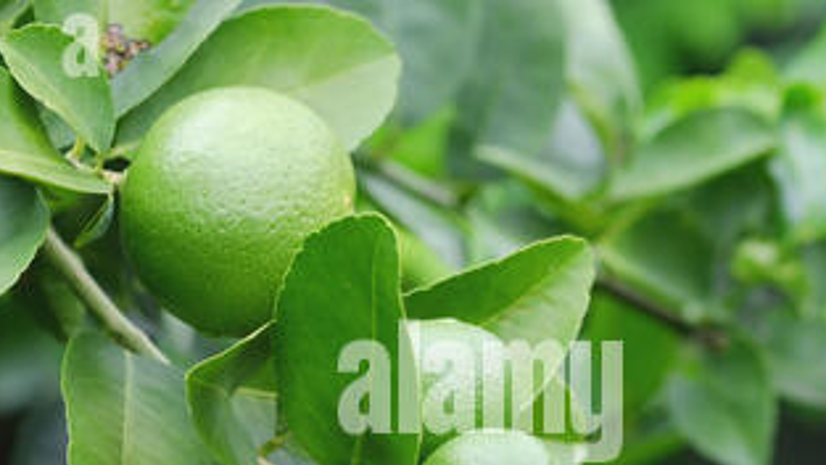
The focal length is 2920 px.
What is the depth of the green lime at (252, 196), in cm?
56.6
